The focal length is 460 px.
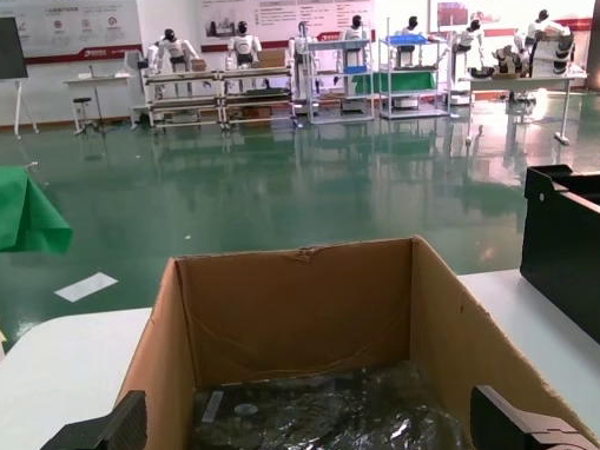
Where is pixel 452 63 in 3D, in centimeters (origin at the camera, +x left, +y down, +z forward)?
(-205.5, -219.3, 618.5)

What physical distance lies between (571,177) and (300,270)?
1.373ft

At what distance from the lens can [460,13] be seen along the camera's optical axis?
6560mm

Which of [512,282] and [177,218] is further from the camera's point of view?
[177,218]

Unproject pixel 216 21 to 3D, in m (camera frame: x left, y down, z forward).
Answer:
(1.188, -2.884, 6.416)

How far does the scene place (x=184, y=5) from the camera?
6285 mm

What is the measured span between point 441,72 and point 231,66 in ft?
9.616

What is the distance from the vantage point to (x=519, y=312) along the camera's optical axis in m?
0.591

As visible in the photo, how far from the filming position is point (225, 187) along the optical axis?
13.139 feet

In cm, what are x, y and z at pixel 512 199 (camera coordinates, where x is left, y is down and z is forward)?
(-157.1, -18.9, 343.4)

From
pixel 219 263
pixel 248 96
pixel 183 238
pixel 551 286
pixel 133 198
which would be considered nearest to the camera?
pixel 219 263

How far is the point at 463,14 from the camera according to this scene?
21.542ft

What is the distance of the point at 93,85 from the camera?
6.306m

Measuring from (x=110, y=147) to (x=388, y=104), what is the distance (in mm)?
3696

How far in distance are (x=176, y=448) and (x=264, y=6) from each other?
22.635 feet

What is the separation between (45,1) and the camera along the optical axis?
19.562 feet

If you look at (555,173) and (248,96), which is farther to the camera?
(248,96)

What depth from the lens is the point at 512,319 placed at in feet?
1.898

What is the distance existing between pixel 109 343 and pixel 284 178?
3675mm

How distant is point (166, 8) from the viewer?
20.565 ft

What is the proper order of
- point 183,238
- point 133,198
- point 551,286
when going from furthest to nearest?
point 133,198, point 183,238, point 551,286

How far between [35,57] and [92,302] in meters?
5.357
